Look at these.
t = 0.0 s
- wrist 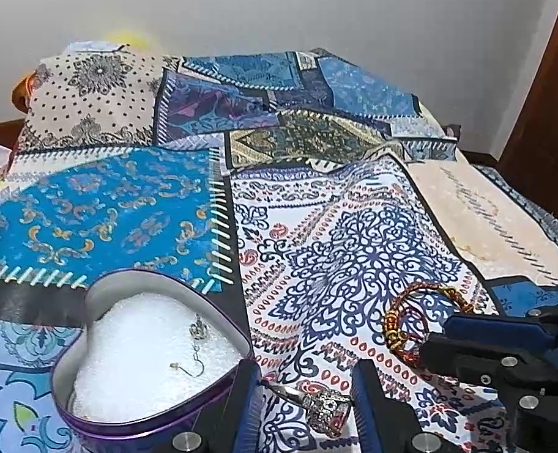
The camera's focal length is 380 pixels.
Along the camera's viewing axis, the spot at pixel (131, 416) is 14.2 cm out.
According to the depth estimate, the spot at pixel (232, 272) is 26.0 cm from the camera.
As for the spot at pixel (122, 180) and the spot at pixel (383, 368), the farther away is the spot at pixel (122, 180).
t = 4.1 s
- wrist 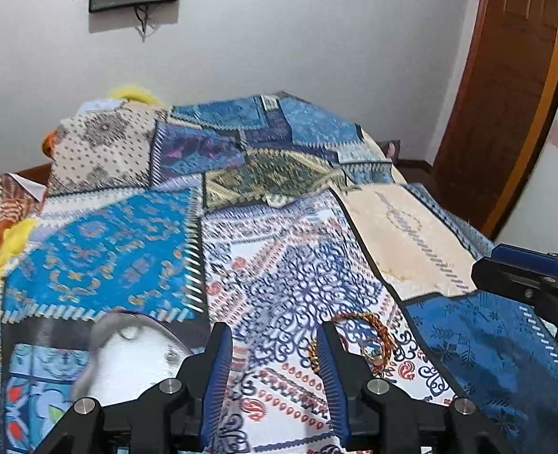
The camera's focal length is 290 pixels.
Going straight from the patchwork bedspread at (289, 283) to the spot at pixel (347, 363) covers 15.0 cm.
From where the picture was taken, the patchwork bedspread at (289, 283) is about 23.6 cm away.
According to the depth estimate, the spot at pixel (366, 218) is 34.6 cm from the camera.
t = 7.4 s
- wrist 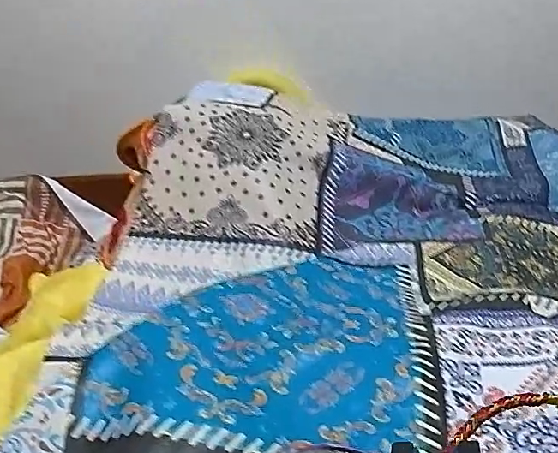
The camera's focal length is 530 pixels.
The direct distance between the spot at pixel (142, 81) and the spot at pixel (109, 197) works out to 65.1 cm.
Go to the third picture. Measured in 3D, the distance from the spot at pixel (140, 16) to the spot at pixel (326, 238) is 110.2 cm.
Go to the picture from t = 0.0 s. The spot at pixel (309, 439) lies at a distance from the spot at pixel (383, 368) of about 5.4 cm.
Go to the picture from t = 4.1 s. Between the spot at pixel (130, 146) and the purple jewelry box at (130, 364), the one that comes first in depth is the purple jewelry box at (130, 364).
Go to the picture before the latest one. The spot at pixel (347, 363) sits 8.7 cm from the camera.
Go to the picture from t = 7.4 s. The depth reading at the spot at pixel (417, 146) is 78.8 cm.
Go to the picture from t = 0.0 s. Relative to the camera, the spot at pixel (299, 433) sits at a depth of 13.7 cm.
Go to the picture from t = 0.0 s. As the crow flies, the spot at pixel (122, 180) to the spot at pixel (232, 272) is 16.1 cm.
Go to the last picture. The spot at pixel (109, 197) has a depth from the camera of 94.0 cm.
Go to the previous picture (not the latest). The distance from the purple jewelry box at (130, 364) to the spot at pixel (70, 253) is 15.7 cm.
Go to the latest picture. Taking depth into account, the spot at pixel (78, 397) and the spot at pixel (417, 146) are 63.6 cm apart.
